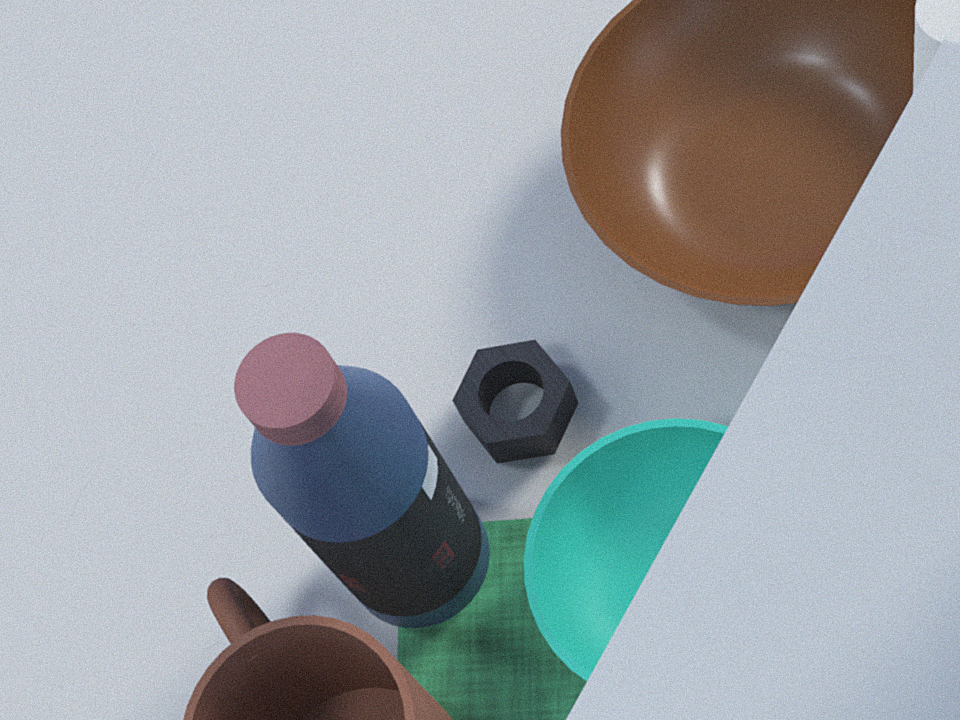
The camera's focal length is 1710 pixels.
depth of the bottle at x=361, y=482
[1] 20.2 inches
[2] 31.9 inches
[1] 20.2 inches
Given the mug at x=301, y=669 and the bowl at x=733, y=135, return the one farther from the camera.
[1] the mug
[2] the bowl
[2] the bowl
distance from camera to the nut at x=503, y=374?
[1] 25.3 inches
[2] 47.3 inches
[1] 25.3 inches
Need depth of the point at x=264, y=141 from the camera.
[1] 14.7 inches
[2] 28.6 inches
[3] 55.6 inches
[2] 28.6 inches
